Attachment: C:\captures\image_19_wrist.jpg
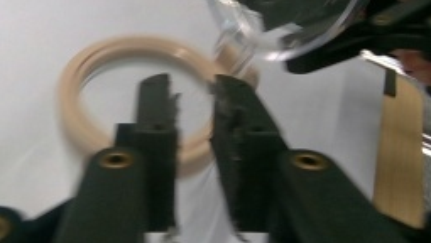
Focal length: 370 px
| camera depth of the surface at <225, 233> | 230 mm |
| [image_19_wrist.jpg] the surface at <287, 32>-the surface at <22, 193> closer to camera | The surface at <287, 32> |
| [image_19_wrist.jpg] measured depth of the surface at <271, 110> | 309 mm |
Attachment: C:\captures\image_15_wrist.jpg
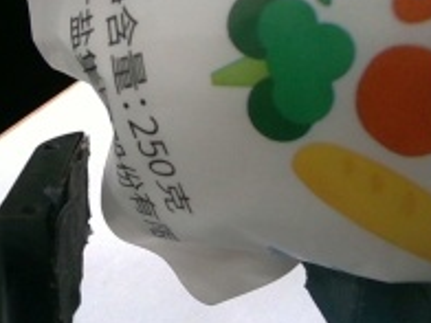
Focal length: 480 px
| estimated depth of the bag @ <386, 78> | 54 mm |
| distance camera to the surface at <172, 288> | 228 mm |
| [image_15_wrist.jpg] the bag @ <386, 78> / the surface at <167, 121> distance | 28 mm |
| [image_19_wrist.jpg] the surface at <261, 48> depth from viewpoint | 170 mm |
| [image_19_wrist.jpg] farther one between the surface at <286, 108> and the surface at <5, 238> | The surface at <286, 108> |
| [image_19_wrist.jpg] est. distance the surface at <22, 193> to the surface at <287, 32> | 178 mm |
